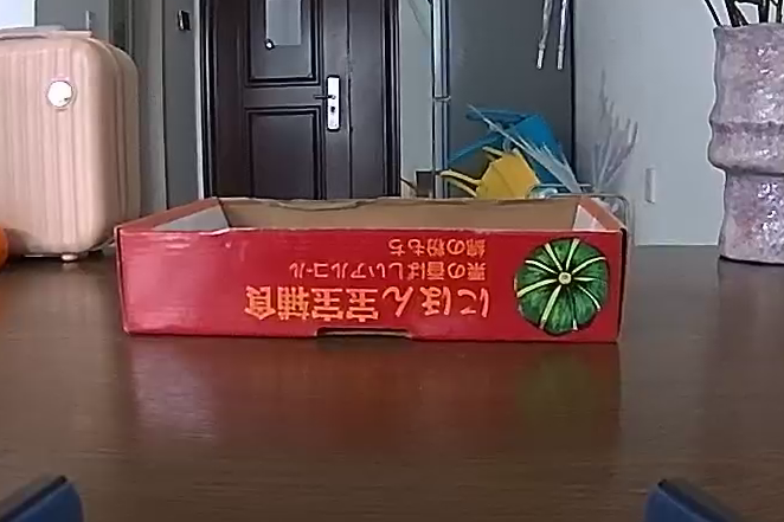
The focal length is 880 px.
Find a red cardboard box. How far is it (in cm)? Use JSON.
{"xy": [371, 285], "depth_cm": 54.3}
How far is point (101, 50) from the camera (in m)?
0.868
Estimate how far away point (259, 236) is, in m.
0.545
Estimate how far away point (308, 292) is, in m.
0.549
